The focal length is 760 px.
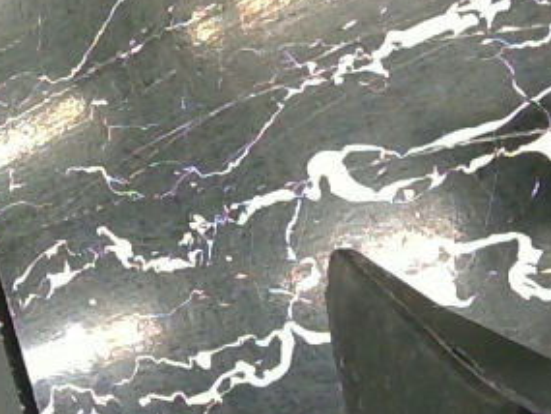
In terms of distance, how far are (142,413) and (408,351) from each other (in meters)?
0.239

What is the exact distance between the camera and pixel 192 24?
0.287m

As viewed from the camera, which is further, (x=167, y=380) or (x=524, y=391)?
(x=167, y=380)

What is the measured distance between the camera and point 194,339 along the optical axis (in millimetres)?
302

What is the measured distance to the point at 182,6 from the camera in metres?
0.288

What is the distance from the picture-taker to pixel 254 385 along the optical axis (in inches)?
11.47

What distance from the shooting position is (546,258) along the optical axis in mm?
239

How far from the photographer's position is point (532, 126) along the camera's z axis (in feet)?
0.775

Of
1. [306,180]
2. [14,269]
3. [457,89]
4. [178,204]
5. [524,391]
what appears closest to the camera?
[524,391]

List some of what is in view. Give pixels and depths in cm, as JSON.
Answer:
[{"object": "table", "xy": [352, 45], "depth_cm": 25.9}]

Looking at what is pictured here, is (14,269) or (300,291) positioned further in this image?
(14,269)

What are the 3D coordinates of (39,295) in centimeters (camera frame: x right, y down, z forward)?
(-10.9, 4.1, 34.0)

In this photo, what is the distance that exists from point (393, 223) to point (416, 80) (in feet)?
0.156

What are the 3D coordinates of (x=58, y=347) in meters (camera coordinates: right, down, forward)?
(-0.098, 0.064, 0.338)

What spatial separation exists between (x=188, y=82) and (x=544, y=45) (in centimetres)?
12.6

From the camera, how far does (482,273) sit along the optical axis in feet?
0.813

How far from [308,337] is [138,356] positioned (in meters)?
0.080

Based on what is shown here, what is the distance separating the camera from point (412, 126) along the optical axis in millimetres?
252
